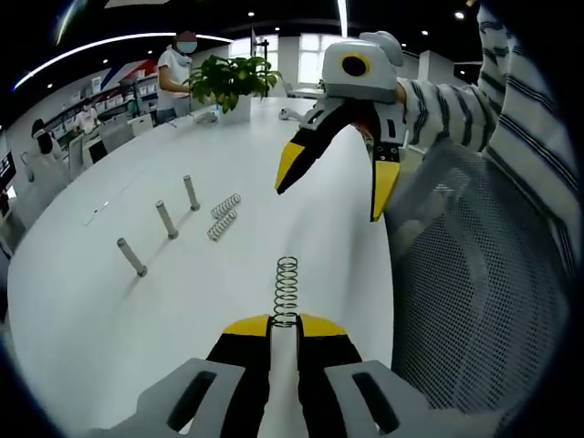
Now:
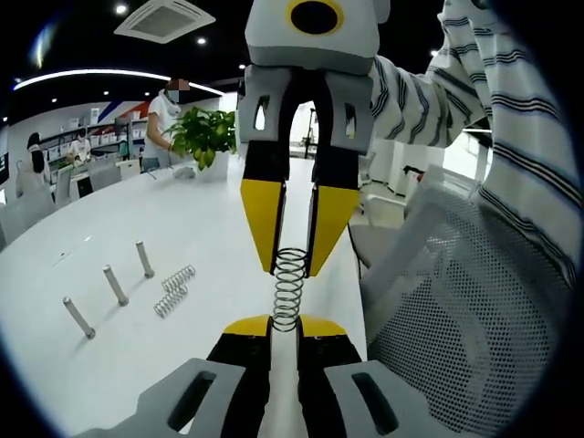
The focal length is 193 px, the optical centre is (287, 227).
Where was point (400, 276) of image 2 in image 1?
[418, 208]
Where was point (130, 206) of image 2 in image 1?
[156, 154]
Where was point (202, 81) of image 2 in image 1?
[210, 31]
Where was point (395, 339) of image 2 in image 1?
[413, 260]
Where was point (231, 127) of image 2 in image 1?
[252, 71]
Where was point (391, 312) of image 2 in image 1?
[412, 238]
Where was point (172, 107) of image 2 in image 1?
[183, 58]
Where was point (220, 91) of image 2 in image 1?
[229, 39]
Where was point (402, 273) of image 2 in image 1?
[420, 205]
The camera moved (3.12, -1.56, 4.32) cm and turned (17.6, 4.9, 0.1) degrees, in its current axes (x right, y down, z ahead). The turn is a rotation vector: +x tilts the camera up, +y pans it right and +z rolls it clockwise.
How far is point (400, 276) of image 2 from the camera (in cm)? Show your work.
Same point in image 1: (418, 208)
Lens distortion: too large to triangulate
Estimated depth: about 21.4 cm
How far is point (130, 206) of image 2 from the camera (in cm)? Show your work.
Same point in image 1: (156, 154)
Lens distortion: too large to triangulate
Estimated depth: about 46.4 cm
